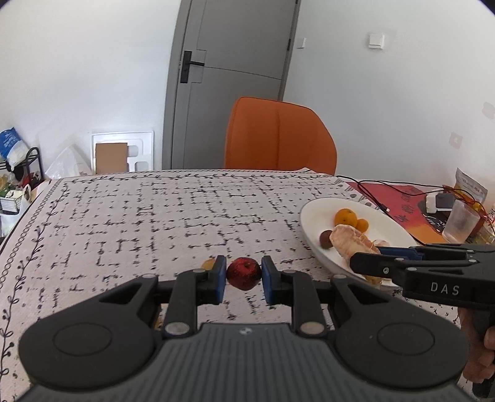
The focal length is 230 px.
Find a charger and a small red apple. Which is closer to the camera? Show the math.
Charger: pixel (437, 203), depth ≈ 51.0 cm
Small red apple: pixel (243, 273), depth ≈ 12.5 cm
Depths: 12.5 < 51.0
Closer to the camera: small red apple
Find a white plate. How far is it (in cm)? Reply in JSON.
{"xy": [312, 213], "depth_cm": 33.7}
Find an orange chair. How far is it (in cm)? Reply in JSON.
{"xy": [280, 136], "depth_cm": 82.2}
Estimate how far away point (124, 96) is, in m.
1.271
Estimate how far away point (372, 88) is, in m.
0.906
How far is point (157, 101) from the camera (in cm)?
137.4
